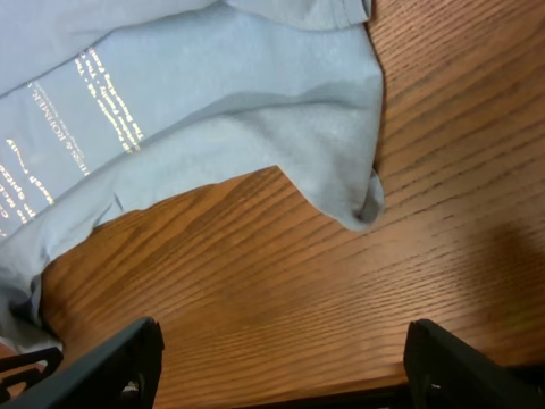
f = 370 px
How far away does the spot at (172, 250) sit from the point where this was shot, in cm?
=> 31.3 centimeters.
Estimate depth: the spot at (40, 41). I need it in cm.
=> 27.1 centimeters.
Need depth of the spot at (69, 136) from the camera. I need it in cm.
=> 29.9 centimeters.
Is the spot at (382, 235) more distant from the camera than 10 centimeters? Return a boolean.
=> True
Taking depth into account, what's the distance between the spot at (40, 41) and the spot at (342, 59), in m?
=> 0.223 meters.
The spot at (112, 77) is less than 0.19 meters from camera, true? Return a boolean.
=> False
